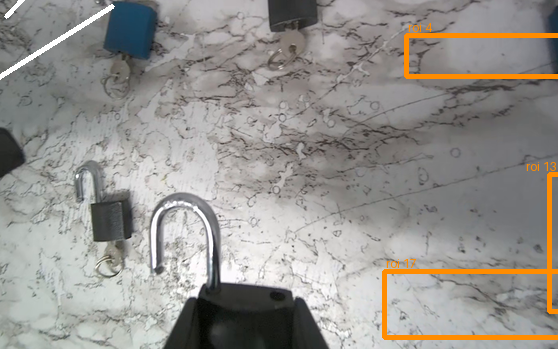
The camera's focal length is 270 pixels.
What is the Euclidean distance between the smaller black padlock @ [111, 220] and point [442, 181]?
about 230 mm
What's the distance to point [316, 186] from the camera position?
about 185 mm
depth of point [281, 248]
about 189 mm
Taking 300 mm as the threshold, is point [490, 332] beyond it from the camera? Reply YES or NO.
NO
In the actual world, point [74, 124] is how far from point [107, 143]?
about 36 mm
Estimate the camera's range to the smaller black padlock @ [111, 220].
about 192 mm
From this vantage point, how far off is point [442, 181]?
about 176 mm
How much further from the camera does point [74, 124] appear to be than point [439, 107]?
about 33 mm
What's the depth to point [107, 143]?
about 204 mm
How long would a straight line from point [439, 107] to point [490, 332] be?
about 128 mm
